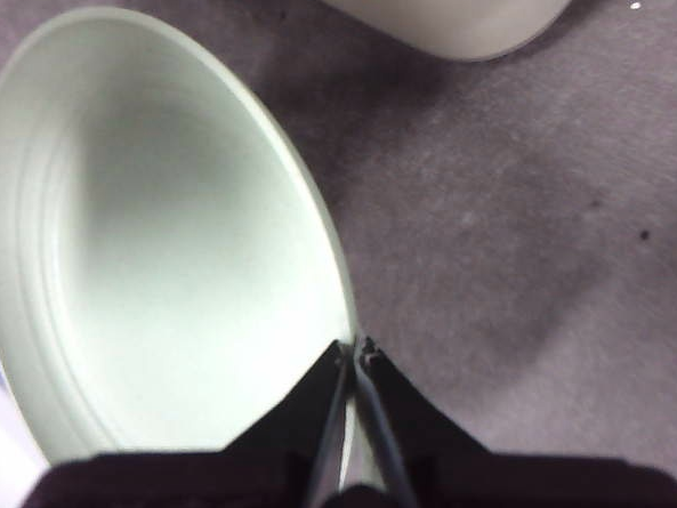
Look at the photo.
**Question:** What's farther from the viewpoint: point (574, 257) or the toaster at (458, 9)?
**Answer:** point (574, 257)

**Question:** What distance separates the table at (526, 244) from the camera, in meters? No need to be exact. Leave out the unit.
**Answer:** 0.24

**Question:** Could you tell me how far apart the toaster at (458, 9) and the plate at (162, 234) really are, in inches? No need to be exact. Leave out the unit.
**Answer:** 6

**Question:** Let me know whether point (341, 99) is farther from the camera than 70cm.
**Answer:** nope

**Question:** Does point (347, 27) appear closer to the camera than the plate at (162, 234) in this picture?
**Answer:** nope

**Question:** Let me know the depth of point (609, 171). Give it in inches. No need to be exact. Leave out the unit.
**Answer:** 9

